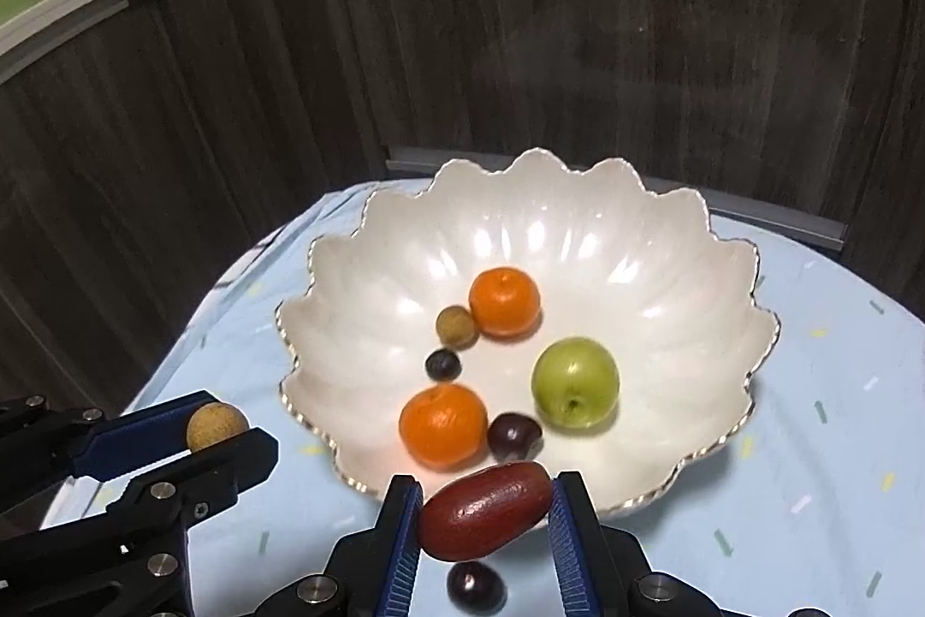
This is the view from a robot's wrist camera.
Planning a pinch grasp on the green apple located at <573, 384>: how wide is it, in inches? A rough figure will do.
2 in
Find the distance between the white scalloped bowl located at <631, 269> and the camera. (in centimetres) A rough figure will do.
35 cm
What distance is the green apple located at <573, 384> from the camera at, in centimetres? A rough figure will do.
27 cm
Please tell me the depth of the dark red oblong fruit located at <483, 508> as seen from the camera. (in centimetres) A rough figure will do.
11 cm
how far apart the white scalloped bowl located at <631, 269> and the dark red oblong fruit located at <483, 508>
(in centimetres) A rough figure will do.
28 cm
